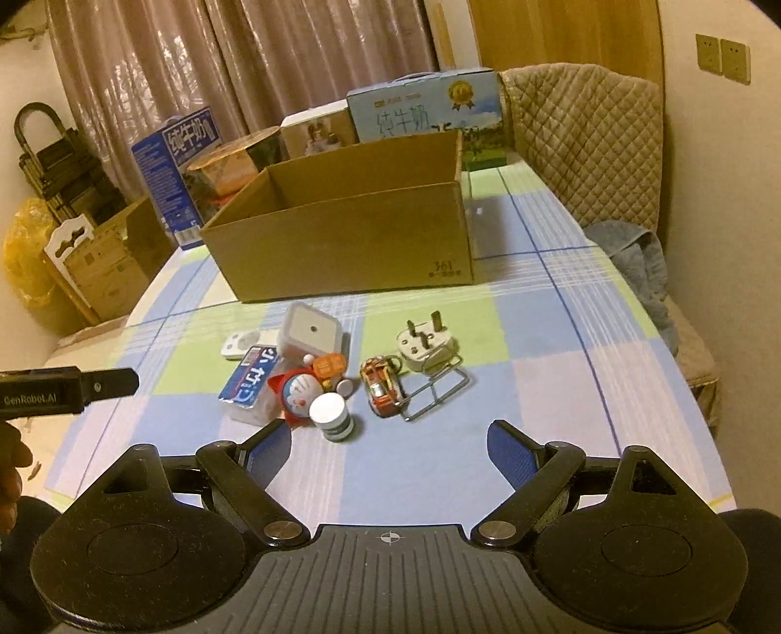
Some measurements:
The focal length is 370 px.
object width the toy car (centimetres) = 3.0
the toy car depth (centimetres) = 32.8
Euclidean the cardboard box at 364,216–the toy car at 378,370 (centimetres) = 16.3
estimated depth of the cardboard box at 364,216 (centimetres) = 36.9
